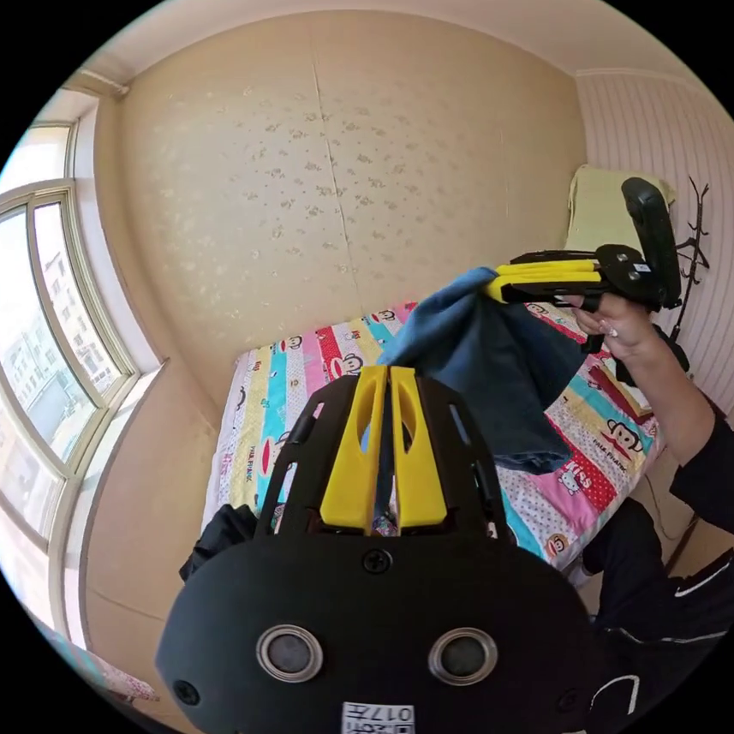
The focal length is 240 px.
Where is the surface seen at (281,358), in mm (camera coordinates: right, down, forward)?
(-519, -54, 1418)

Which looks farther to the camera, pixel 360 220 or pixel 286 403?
pixel 360 220

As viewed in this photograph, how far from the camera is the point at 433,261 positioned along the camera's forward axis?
1.557m

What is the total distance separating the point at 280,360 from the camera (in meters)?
1.411

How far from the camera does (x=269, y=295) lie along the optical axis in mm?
1424

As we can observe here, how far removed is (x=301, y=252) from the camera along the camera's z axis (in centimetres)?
134.3

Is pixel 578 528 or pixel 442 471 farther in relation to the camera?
pixel 578 528

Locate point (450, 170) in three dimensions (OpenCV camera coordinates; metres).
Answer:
(0.515, -1.307, 1.222)

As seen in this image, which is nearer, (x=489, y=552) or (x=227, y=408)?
(x=489, y=552)

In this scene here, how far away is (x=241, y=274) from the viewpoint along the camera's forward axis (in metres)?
1.314

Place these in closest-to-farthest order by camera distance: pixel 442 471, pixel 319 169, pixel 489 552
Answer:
pixel 489 552, pixel 442 471, pixel 319 169

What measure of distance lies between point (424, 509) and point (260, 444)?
0.996 metres

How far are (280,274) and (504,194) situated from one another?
1.711m

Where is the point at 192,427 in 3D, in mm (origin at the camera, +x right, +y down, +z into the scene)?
(-1110, 368, 1277)

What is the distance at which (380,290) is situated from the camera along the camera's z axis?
158.8 cm

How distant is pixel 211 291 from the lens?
130.8cm

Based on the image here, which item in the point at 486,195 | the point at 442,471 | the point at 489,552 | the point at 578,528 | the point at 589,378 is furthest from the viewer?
the point at 486,195

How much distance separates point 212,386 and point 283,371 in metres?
0.782

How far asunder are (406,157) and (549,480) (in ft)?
5.819

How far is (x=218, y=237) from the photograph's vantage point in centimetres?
116.4

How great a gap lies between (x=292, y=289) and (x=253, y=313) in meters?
0.296

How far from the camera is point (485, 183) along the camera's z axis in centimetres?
129.8

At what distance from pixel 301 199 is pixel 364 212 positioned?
1.258 ft
